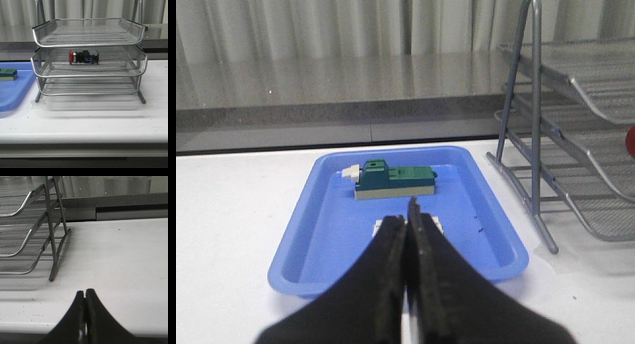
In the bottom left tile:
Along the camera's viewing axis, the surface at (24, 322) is 0.307 m out.
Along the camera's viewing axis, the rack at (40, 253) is 0.365 m out.
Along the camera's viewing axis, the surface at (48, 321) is 0.305 m out.
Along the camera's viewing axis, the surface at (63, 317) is 0.081 m out.
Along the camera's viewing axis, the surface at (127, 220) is 0.658 m out.
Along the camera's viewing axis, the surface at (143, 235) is 0.548 m out.
